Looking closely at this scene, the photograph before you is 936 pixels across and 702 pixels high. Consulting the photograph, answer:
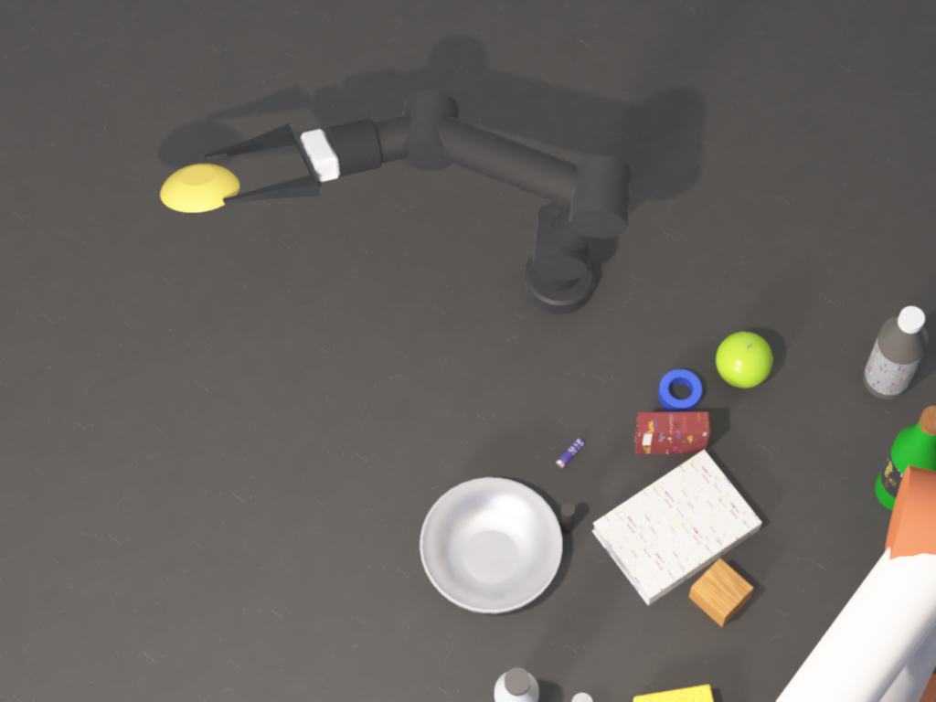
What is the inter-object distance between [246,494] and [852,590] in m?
0.76

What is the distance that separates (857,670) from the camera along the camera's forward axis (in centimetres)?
206.7

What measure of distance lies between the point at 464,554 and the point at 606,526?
0.587 ft

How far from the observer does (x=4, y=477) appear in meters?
2.65

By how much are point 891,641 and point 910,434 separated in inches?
17.96

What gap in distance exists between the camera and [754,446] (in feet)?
8.71

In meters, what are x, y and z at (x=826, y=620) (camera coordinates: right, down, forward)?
(0.439, 0.329, 2.559)

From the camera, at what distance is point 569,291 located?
271.2cm

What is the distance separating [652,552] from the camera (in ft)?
8.42

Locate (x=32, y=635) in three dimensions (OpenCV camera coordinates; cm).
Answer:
(-53.3, 34.8, 255.9)

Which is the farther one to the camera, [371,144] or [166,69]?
[166,69]

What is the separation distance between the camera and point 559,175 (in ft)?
8.30

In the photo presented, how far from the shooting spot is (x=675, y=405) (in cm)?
266.0

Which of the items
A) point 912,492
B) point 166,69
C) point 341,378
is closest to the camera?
point 912,492

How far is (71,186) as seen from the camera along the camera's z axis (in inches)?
111.16

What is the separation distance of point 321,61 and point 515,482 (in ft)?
2.29

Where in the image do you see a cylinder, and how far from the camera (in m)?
(567, 518), 2.557 m

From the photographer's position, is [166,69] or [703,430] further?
[166,69]
